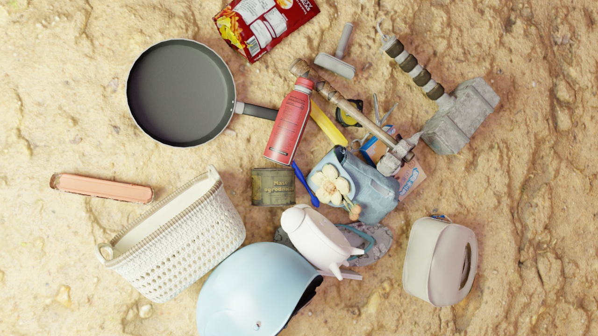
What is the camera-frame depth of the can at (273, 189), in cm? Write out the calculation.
Edge pixels: (251, 187), (295, 187)
Real size across the view ≈ 8.8 cm
Apparent size = 295 − 251 = 44 px
Focal length ≈ 430 px
Distance = focal length × real size / apparent size = 430 × 8.8 / 44 = 86.0 cm
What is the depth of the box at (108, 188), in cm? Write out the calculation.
Edge pixels: (50, 179), (154, 197)
Real size across the view ≈ 19.7 cm
Apparent size = √((154 − 50)² + (197 − 179)²) = 106 px
Distance = focal length × real size / apparent size = 430 × 19.7 / 106 = 79.9 cm
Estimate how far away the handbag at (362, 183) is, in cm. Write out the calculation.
Edge pixels: (319, 161), (393, 209)
Real size across the view ≈ 18.1 cm
Apparent size = √((393 − 319)² + (209 − 161)²) = 88 px
Distance = focal length × real size / apparent size = 430 × 18.1 / 88 = 88.4 cm
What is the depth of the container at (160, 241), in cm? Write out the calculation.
Edge pixels: (102, 264), (221, 179)
Real size across the view ≈ 26.6 cm
Apparent size = √((221 − 102)² + (264 − 179)²) = 146 px
Distance = focal length × real size / apparent size = 430 × 26.6 / 146 = 78.3 cm
